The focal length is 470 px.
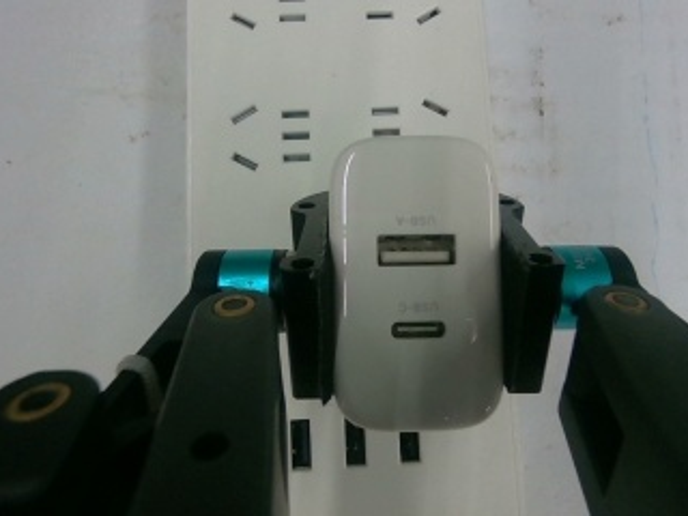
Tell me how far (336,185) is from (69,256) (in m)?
0.109

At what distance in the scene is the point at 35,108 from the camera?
16.5 cm

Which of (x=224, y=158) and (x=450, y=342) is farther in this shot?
(x=224, y=158)

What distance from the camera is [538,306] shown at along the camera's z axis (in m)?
0.082

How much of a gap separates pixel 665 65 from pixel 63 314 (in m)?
0.226

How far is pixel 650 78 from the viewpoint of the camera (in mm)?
162

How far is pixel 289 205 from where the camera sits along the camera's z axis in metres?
0.128

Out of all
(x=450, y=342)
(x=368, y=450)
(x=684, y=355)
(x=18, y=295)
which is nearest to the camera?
(x=684, y=355)

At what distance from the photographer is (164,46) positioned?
0.546 feet

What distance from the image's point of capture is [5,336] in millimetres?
156

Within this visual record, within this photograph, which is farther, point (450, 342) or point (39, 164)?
point (39, 164)

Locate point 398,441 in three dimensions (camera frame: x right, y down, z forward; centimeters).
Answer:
(1.4, 4.8, 12.0)

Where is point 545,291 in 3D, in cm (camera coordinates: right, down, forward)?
(3.6, 0.6, 8.1)

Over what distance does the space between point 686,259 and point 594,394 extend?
116 mm

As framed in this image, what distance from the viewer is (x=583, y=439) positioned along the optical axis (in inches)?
2.90

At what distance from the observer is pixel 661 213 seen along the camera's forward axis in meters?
0.156

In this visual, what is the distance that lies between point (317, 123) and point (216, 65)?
1.33 inches
